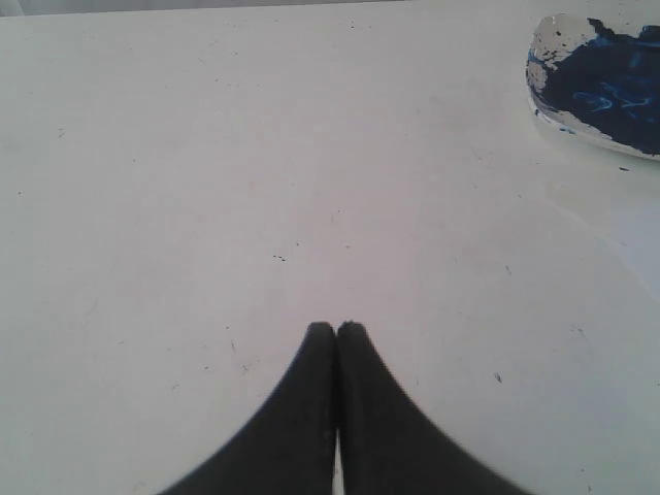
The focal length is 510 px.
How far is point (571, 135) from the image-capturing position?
41.8 centimetres

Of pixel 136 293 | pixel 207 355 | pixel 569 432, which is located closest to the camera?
pixel 569 432

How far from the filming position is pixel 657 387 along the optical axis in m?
0.252

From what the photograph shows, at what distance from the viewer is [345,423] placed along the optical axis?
82 mm

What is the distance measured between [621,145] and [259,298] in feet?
0.964

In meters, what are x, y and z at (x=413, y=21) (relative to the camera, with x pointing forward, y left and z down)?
(0.590, -0.098, -0.235)

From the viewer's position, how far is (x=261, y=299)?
0.981 ft

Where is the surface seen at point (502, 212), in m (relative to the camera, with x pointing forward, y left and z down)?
(0.352, -0.120, -0.008)

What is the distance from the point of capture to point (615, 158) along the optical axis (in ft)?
1.295

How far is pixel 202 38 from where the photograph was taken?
0.574 metres

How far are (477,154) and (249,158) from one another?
0.598 ft

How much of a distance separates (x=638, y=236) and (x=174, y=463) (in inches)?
12.00

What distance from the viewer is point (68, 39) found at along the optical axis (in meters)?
0.585

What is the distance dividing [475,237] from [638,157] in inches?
6.48

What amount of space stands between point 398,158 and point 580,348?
0.633 feet

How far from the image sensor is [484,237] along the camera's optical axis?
33.4cm

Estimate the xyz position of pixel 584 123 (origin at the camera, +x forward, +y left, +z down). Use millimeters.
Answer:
(413, -206, -82)

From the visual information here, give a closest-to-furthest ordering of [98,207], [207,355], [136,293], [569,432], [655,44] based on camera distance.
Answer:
[569,432], [207,355], [136,293], [98,207], [655,44]

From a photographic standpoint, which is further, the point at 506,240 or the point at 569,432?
the point at 506,240

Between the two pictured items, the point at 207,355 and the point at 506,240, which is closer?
the point at 207,355

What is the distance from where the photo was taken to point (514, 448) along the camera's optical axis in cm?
23.1

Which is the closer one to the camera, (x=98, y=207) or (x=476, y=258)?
(x=476, y=258)

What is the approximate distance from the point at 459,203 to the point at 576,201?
8.2cm
